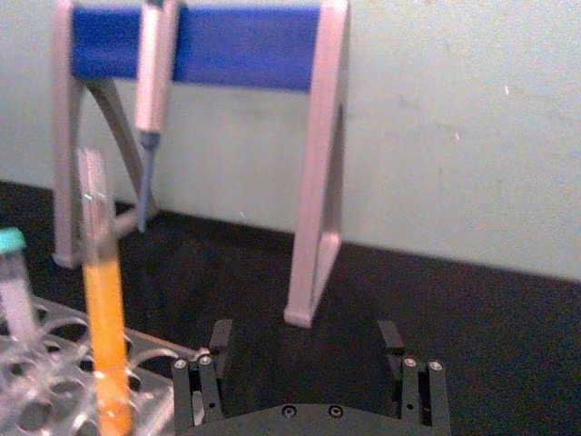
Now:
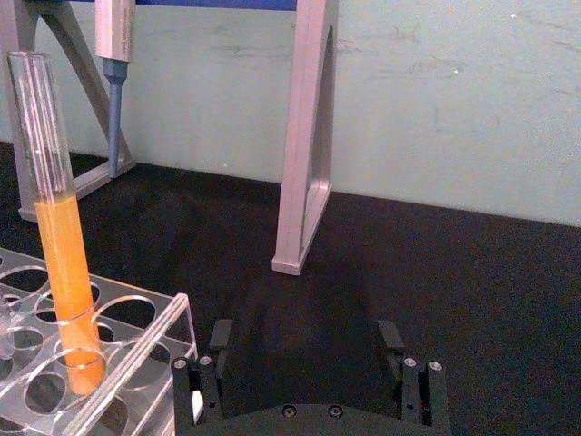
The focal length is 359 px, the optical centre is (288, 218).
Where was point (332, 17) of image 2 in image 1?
[341, 96]
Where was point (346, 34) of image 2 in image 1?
[355, 102]
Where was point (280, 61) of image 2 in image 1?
[294, 124]
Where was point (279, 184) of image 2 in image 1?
[292, 234]
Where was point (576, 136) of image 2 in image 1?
[573, 196]
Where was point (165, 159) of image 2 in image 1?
[187, 208]
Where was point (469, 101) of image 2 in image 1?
[470, 162]
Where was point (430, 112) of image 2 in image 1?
[434, 171]
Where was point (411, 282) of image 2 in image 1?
[417, 336]
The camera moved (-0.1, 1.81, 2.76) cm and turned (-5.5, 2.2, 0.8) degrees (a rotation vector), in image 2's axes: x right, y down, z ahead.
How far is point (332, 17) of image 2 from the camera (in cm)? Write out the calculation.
Same point in image 1: (341, 96)
Lens distortion: small
Without the rotation = (341, 96) rotated by (5.5, -2.2, -0.8) degrees = (327, 56)
Disparity in y = 56 − 17 = 39 px
Pixels from centre = 56 − 218 = -162 px
Depth = (focal length × move down − pixels from centre × move ahead) / disparity = (359 × 1.81 − (-162) × 2.76) / 39 = (649.79 − (-447.12)) / 39 = 1096.91 / 39 = 28.1 cm
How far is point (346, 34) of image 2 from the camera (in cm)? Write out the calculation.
Same point in image 1: (355, 102)
Lens distortion: small
Without the rotation = (355, 102) rotated by (5.5, -2.2, -0.8) degrees = (341, 63)
Disparity in y = 63 − 34 = 29 px
Pixels from centre = 63 − 218 = -155 px
Depth = (focal length × move down − pixels from centre × move ahead) / disparity = (359 × 1.81 − (-155) × 2.76) / 29 = (649.79 − (-427.8)) / 29 = 1077.59 / 29 = 37.2 cm
